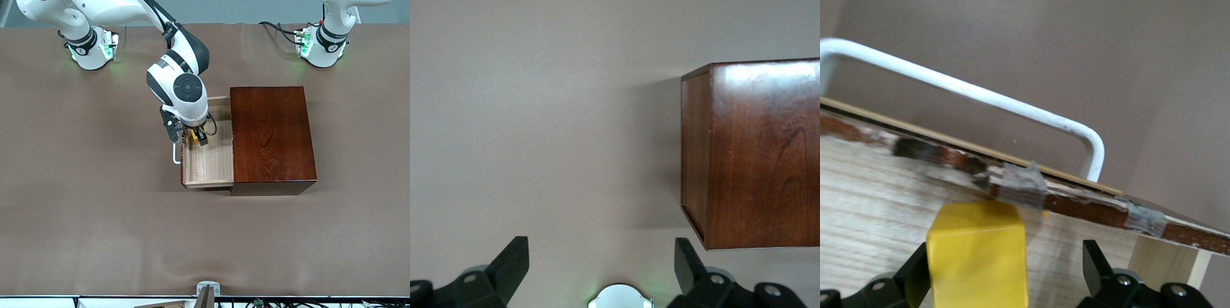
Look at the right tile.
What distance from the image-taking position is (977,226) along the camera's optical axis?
0.12 meters

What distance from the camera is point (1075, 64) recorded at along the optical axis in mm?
272

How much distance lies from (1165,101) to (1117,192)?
0.677 feet

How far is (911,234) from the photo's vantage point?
0.16 m

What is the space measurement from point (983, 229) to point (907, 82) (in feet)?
0.64

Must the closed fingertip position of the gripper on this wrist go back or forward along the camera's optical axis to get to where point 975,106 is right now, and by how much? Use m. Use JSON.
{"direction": "forward", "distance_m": 0.099}

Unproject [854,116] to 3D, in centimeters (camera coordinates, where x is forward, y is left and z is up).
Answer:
(10.4, 7.3, 1.6)

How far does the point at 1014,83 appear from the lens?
0.870ft

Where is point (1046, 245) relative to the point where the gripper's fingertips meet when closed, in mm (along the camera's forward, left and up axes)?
(16, -25, -6)

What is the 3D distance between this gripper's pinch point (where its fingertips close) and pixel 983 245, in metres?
0.05

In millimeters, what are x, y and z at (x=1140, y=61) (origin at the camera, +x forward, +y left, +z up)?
(282, -130, 107)

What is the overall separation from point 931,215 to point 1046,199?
0.313 feet

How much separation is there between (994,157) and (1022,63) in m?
0.17

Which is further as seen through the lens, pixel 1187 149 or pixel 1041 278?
pixel 1187 149

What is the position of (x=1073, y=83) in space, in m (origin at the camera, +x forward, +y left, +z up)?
(0.275, -0.052, 0.079)

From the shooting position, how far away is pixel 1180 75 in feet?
0.96

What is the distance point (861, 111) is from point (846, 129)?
0.115ft

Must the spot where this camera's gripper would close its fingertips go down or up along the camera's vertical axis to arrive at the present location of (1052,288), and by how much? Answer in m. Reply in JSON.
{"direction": "down", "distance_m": 0.041}

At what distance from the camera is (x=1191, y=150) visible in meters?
0.31

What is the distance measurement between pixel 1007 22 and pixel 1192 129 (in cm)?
25.6

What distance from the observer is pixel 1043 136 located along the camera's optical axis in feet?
0.92

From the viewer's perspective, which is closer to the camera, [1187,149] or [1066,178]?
[1066,178]

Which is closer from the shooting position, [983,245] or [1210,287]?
[983,245]

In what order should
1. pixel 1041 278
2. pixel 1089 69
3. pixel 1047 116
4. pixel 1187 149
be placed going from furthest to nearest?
pixel 1187 149 > pixel 1089 69 > pixel 1041 278 > pixel 1047 116

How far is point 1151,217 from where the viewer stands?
11.4 centimetres

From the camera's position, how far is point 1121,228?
112mm

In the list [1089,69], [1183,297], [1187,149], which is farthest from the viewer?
[1187,149]
